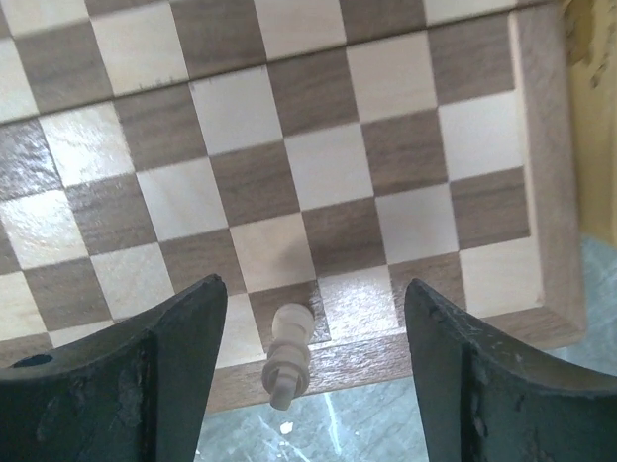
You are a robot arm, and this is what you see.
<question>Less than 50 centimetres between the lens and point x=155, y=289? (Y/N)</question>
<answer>Y</answer>
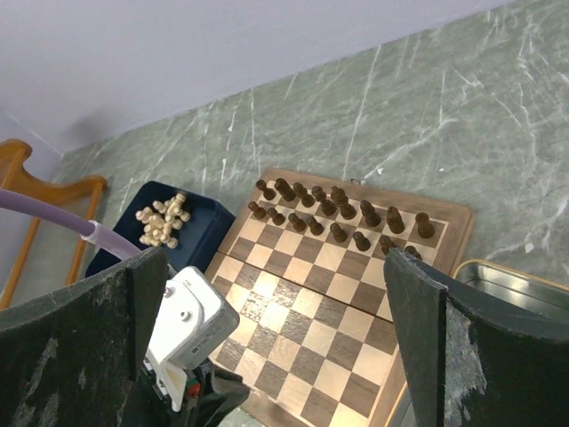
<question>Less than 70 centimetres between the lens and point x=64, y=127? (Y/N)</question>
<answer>N</answer>
